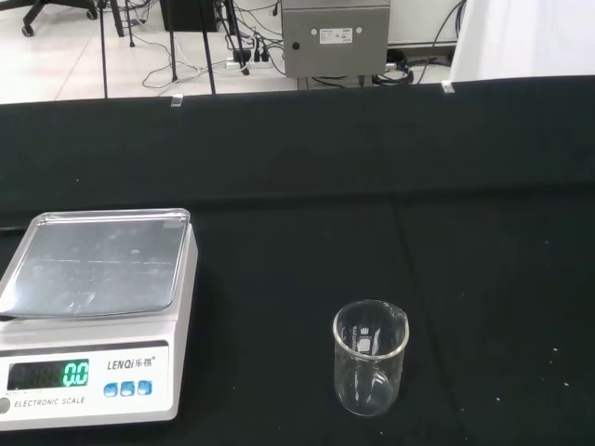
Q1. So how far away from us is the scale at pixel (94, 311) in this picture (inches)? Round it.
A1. 22 inches

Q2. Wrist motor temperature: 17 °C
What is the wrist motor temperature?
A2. The wrist motor temperature is 17 °C.

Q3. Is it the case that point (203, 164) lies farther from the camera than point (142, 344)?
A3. Yep

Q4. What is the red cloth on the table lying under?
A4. The cloth is black, not red, and it lies under the scale and the glass container.

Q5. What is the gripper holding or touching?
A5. Nothing that can be seen

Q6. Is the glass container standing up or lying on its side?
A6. It is standing upright.

